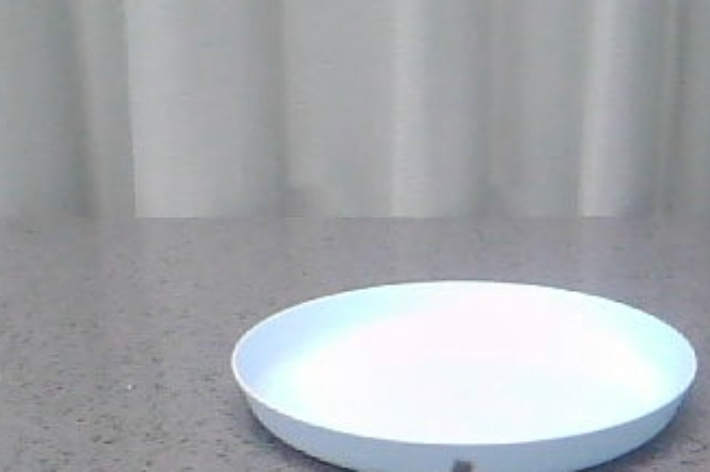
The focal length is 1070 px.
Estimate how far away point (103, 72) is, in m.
0.74
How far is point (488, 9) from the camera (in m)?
0.72
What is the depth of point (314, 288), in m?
0.59
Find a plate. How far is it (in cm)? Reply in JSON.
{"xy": [390, 381], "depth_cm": 45.4}
